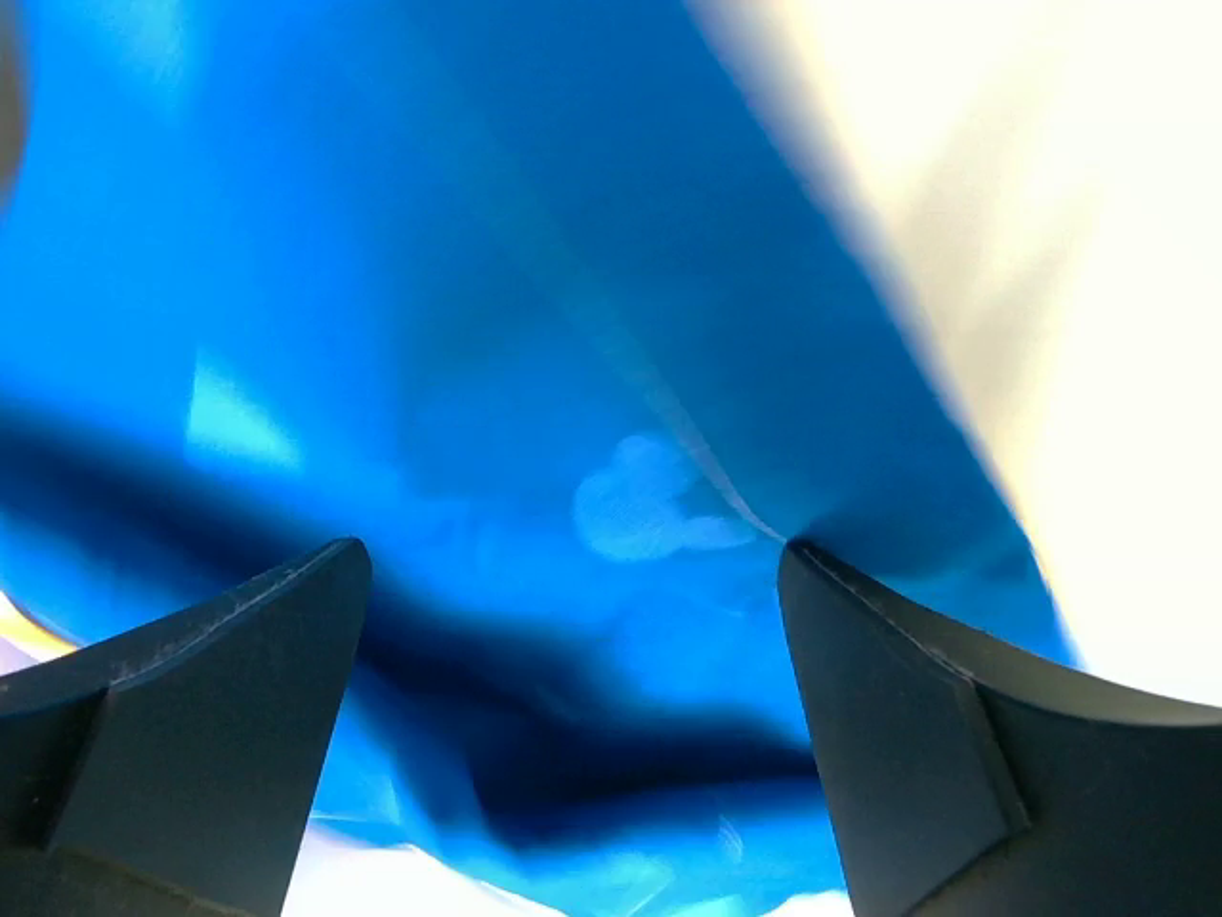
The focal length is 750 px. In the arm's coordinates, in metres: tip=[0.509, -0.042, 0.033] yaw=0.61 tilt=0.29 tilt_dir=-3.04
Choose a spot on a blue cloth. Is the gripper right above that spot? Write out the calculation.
Blue cloth: pixel (468, 287)
Where the gripper would land: (582, 538)
Error right in the picture ≈ -0.019 m
Error up in the picture ≈ 0.053 m
Picture right, in the arm's axes = (cos(yaw), sin(yaw)) = (cos(0.61), sin(0.61)) = (0.820, 0.573)
Picture up, in the arm's axes = (-sin(yaw), cos(yaw)) = (-0.573, 0.820)
Move = error right × picture right + error up × picture up = -0.019 × (0.820, 0.573) + 0.053 × (-0.573, 0.820) = (-0.046, 0.033) m
Target = tip + move = (0.509, -0.042) + (-0.046, 0.033) = (0.463, -0.009) m
Distance to move = √((-0.046)² + 0.033²) = 0.057 m
Lined up (within 0.02 m)? 0.057 ≥ 0.02, so no
